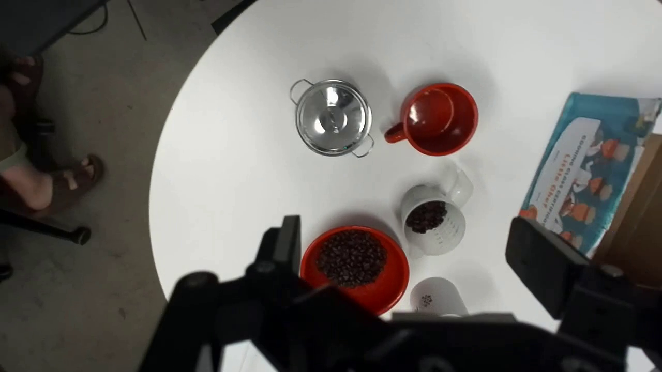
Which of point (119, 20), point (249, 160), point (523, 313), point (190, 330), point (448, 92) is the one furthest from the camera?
point (119, 20)

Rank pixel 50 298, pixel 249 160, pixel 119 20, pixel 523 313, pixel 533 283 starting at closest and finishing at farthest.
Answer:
pixel 533 283
pixel 249 160
pixel 523 313
pixel 119 20
pixel 50 298

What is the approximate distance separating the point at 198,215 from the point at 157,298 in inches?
49.02

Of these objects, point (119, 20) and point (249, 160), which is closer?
point (249, 160)

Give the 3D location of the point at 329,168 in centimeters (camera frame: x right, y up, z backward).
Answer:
(-0.2, 2.8, -59.0)

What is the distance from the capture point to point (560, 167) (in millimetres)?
506

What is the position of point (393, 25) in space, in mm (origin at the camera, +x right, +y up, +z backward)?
(86, 221, -521)

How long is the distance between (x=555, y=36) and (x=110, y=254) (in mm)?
1712

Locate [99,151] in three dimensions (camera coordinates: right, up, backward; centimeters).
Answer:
(-88.8, 13.6, -145.9)

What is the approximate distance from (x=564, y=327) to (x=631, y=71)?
59.1cm

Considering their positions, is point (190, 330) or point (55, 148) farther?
point (55, 148)

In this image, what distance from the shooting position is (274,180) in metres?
0.602

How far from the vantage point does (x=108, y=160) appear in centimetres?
147.0

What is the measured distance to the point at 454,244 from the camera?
22.43 inches

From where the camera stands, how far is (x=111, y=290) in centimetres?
165.6

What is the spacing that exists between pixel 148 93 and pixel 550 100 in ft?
4.291

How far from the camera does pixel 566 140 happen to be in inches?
19.94

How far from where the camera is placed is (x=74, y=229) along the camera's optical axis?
5.137 feet

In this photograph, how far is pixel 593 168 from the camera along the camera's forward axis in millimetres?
443

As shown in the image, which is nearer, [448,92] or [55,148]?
[448,92]

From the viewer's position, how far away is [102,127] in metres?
1.430

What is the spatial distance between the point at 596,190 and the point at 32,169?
159.7 cm

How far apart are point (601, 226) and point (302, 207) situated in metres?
0.394
